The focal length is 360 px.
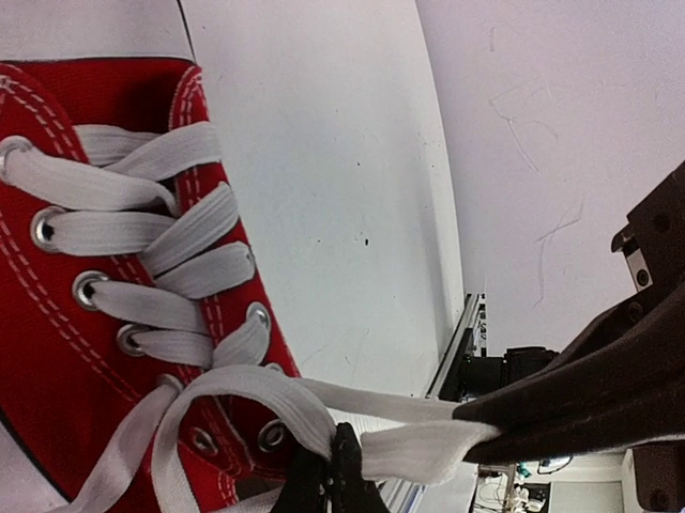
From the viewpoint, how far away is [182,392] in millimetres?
77

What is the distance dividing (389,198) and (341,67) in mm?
121

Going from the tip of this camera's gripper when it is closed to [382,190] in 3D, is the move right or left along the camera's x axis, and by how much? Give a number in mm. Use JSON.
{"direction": "right", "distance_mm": 42}

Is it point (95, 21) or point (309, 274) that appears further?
point (309, 274)

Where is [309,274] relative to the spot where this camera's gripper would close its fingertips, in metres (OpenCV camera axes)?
(-0.014, -0.038, 0.113)

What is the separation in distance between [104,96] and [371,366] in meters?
0.255

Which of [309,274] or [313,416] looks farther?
[309,274]

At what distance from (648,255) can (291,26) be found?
22.3 centimetres

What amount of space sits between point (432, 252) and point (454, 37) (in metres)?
0.375

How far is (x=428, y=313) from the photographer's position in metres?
0.412

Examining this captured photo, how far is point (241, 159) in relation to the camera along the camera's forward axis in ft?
0.534

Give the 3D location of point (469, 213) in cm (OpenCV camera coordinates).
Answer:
(23.3, -6.3, 59.3)

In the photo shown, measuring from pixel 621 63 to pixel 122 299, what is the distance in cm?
69.2

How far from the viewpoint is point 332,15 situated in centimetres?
24.8

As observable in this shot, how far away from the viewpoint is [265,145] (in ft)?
0.583

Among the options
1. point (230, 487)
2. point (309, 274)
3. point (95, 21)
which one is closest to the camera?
point (95, 21)

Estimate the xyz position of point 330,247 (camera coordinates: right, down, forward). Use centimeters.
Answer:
(-0.2, -0.1, 22.7)

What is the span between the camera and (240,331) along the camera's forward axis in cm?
8.0

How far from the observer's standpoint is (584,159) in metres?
0.484

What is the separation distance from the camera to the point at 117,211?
0.066m

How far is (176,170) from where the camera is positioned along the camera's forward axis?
75mm

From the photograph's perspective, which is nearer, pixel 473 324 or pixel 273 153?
pixel 273 153

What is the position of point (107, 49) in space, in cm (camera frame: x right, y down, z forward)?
(-5.0, -4.5, 6.2)

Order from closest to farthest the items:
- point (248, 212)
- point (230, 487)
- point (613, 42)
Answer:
point (230, 487)
point (248, 212)
point (613, 42)

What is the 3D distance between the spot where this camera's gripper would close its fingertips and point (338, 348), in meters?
0.137

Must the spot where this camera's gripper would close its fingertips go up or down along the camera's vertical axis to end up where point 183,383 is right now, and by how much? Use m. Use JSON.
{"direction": "up", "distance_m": 0.019}

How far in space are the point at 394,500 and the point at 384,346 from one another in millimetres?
153
